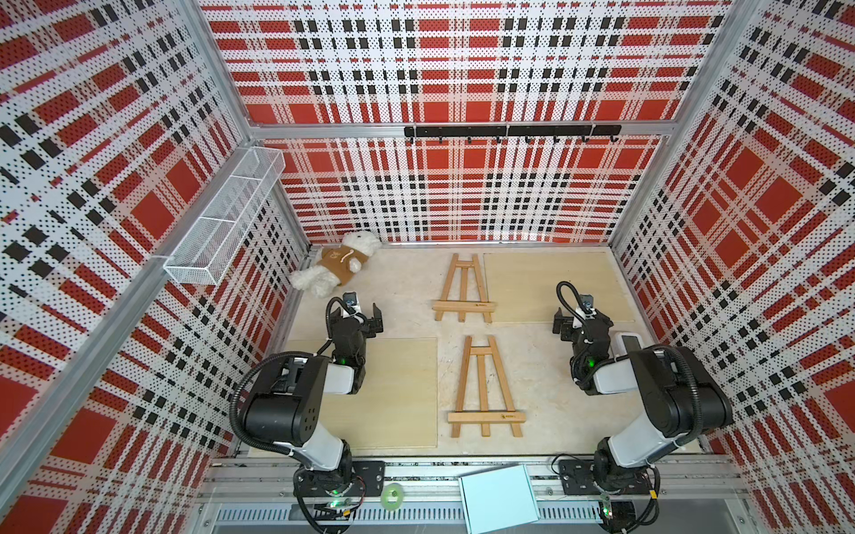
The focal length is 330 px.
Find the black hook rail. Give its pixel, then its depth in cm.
(527, 131), 90.1 cm
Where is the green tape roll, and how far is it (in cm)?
(396, 487), 74.1 cm
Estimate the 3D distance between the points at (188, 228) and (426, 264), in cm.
67.2
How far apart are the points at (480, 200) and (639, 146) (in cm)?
50.3
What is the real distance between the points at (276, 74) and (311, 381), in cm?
77.4
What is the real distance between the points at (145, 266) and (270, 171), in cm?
36.0
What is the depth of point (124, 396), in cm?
57.1
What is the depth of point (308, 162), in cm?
100.8
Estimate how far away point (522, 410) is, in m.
0.851
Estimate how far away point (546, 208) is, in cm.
118.2
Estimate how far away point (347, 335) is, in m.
0.711
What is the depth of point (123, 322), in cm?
53.8
